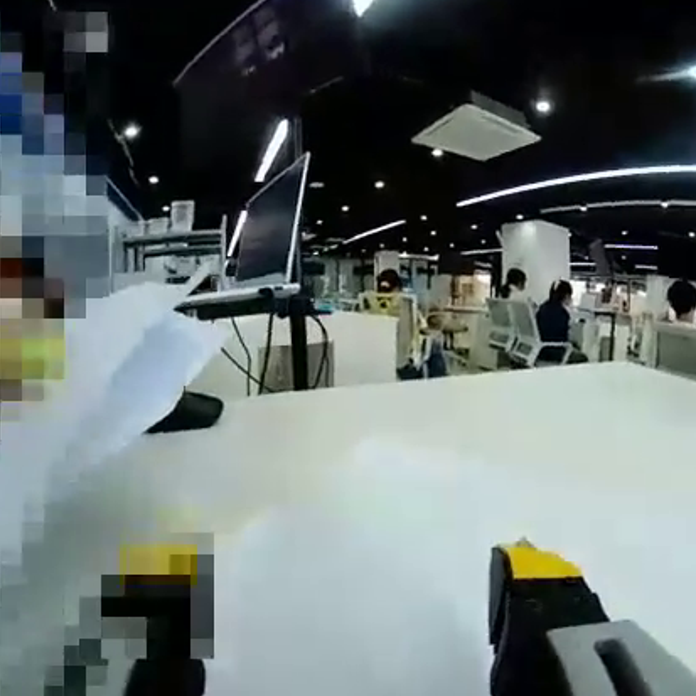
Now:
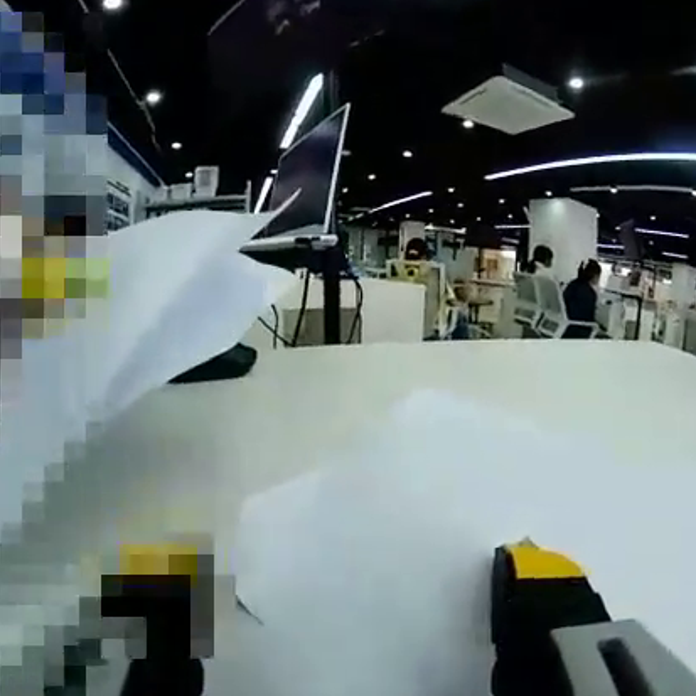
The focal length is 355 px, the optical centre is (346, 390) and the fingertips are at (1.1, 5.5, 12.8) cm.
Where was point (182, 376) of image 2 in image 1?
[155, 428]
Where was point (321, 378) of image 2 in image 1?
[286, 424]
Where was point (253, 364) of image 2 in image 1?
[220, 415]
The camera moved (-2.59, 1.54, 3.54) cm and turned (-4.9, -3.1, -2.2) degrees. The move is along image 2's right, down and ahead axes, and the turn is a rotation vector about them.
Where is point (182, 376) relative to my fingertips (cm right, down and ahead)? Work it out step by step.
In image 1: (155, 428)
Lens distortion: too large to triangulate
Depth ~ 30.4 cm
Right of the camera ~ -15.2 cm
Down from the camera ~ -1.3 cm
From the fingertips = (right, down, depth) - fingertips = (-15.2, -1.3, 30.4) - (1.1, 5.5, 12.8) = (-16.3, -6.8, 17.6) cm
Between the fingers? no
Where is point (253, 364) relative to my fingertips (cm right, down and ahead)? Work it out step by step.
In image 1: (220, 415)
Lens distortion: too large to triangulate
Depth ~ 33.1 cm
Right of the camera ~ -8.9 cm
Down from the camera ~ -2.5 cm
From the fingertips = (right, down, depth) - fingertips = (-8.9, -2.5, 33.1) - (1.1, 5.5, 12.8) = (-10.0, -8.0, 20.3) cm
Between the fingers? no
